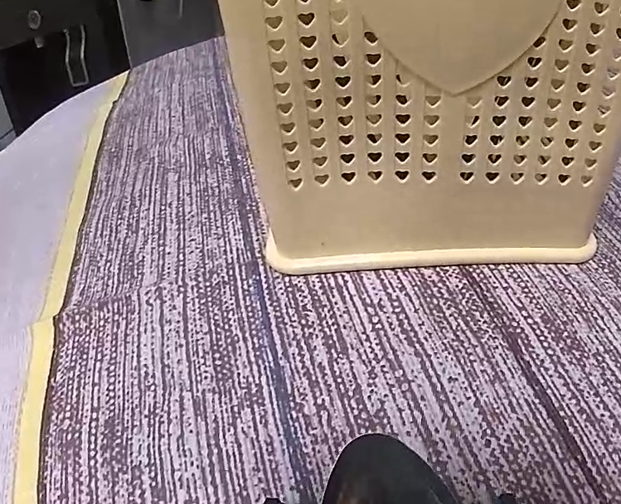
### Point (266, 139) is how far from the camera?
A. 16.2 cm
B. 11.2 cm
A. 16.2 cm

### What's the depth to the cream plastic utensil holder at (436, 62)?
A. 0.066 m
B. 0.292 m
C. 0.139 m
C. 0.139 m

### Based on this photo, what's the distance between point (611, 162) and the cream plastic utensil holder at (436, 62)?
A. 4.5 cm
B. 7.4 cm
B. 7.4 cm

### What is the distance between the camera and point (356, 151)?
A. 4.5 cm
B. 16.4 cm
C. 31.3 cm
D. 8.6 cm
B. 16.4 cm

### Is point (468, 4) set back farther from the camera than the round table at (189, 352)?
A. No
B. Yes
A. No

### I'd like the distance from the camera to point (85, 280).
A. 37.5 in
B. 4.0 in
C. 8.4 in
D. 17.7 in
C. 8.4 in

